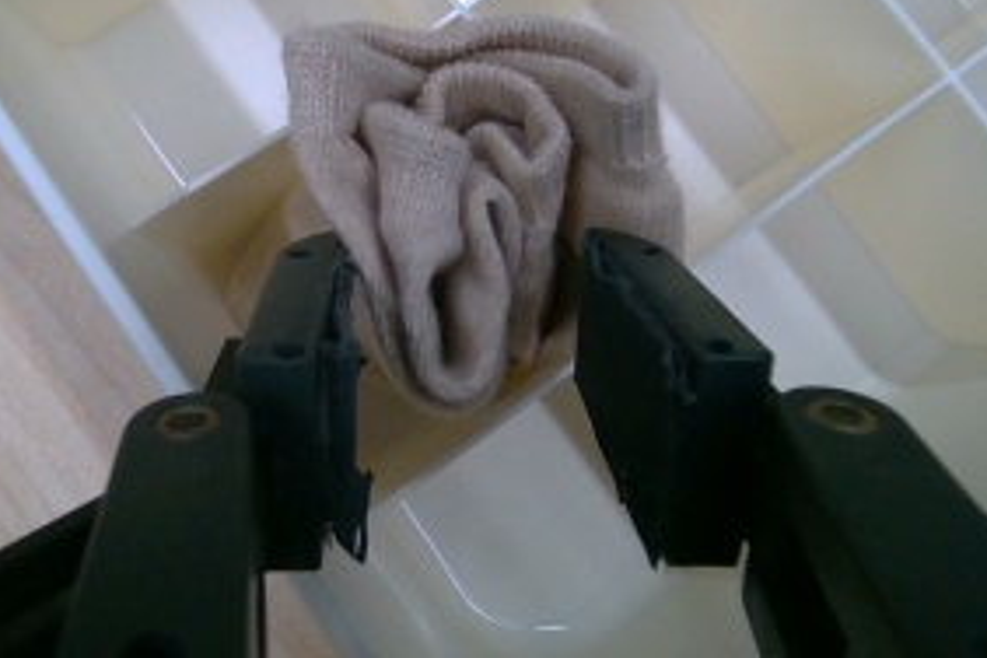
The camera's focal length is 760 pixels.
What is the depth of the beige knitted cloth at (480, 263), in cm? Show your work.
Real size ~ 5.0 cm
Edges: (470, 23), (487, 397)
Size in the image = sqrt((487 - 470)**2 + (397 - 23)**2) = 374 px
Depth = focal length * real size / size in the image = 760 * 5.0 / 374 = 10.2 cm
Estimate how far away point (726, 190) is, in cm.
16.9
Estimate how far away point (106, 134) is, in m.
0.163
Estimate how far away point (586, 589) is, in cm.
15.6
